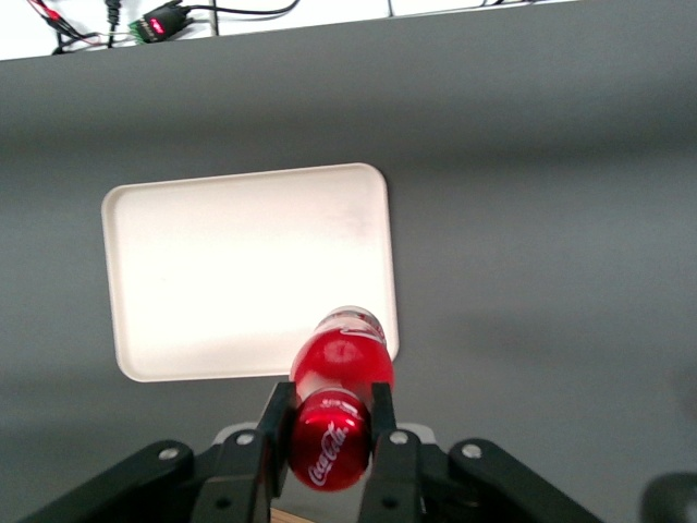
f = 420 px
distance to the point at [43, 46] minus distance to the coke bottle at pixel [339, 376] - 0.388 m
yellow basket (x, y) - No yellow basket in view
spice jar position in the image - Not in view
